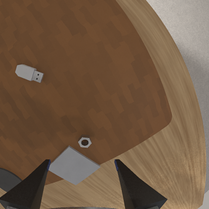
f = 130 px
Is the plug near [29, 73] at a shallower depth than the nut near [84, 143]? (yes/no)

yes

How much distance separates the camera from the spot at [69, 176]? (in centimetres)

~18.8 centimeters

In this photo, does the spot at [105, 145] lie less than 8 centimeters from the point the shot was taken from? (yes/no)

no

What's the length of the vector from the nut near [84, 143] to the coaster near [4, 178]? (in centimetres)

~19.5 centimeters

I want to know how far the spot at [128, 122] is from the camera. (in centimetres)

~17.8 centimeters

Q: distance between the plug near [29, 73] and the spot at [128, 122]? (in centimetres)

~14.4 centimeters

